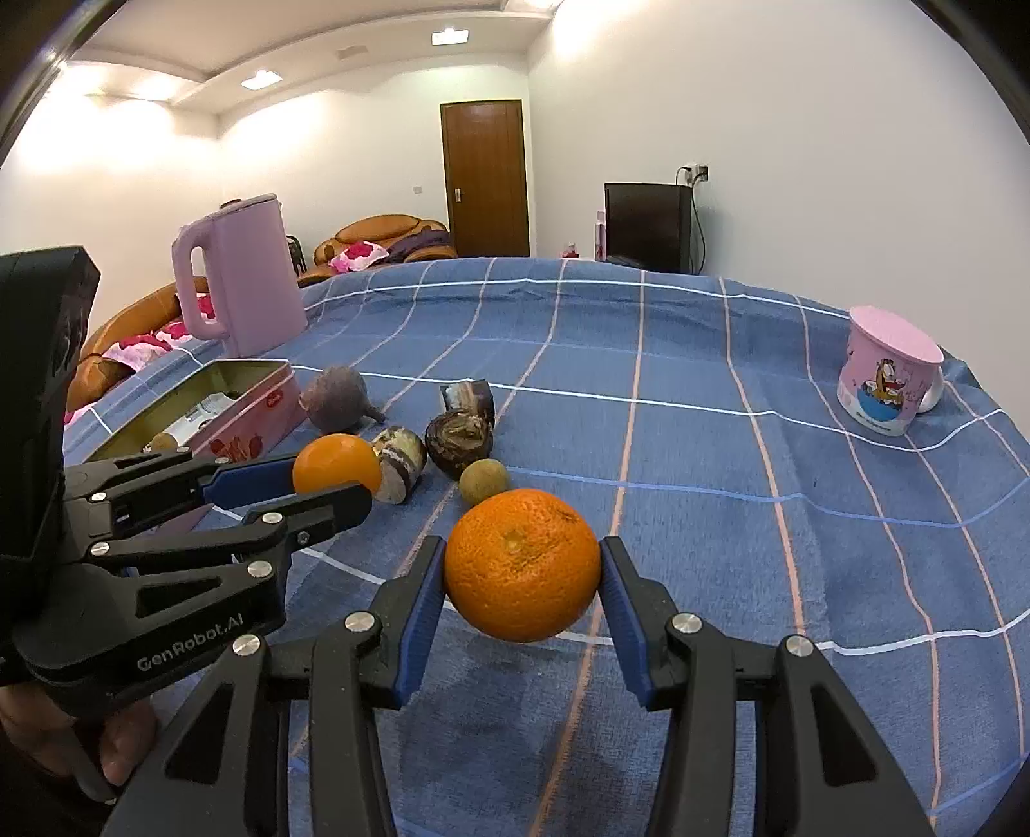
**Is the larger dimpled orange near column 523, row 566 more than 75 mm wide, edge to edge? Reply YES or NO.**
NO.

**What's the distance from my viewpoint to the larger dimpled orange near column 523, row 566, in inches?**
3.9 in.

